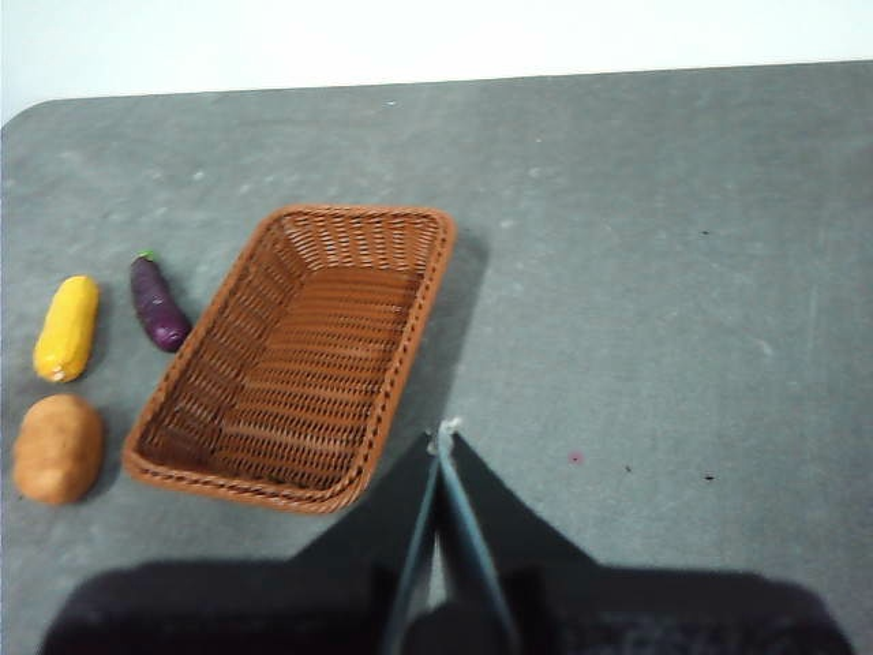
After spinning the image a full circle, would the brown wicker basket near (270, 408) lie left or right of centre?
left
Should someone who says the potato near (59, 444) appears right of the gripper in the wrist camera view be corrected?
yes
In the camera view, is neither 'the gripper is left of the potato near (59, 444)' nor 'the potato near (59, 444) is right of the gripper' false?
no
